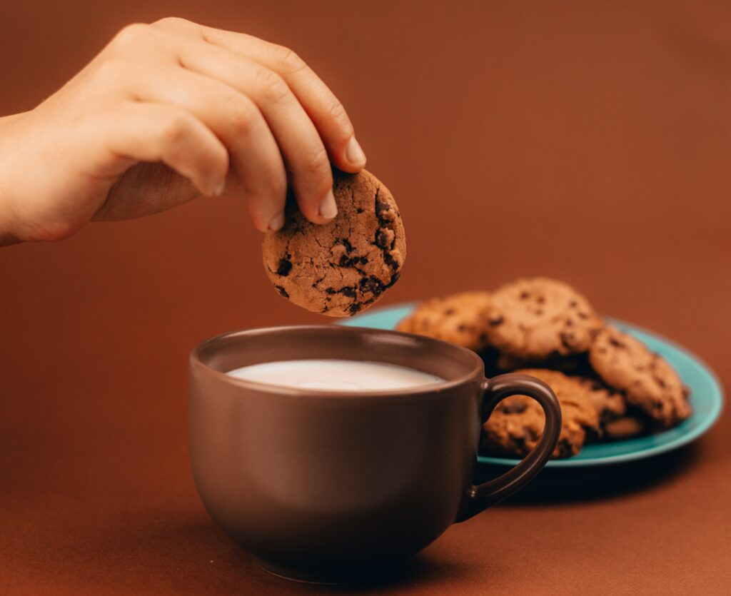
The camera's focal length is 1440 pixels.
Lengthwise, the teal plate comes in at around 20 cm.
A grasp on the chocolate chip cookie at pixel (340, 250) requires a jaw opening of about 6 cm.
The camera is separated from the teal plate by 70 cm.
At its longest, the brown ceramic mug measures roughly 14 cm.
